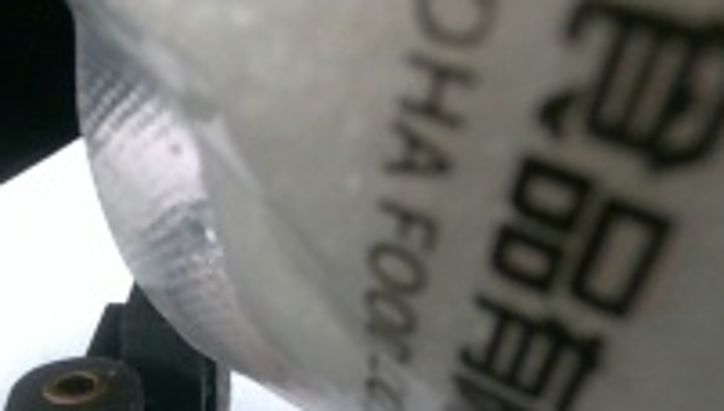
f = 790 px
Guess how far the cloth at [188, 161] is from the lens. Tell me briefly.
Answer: I can't spot any cloth.
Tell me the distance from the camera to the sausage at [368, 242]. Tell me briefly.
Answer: I can't see the sausage here.
Please report the distance between the lens and the pouch at [592, 153]. Tell me briefly.
Answer: 1.8 inches or so.
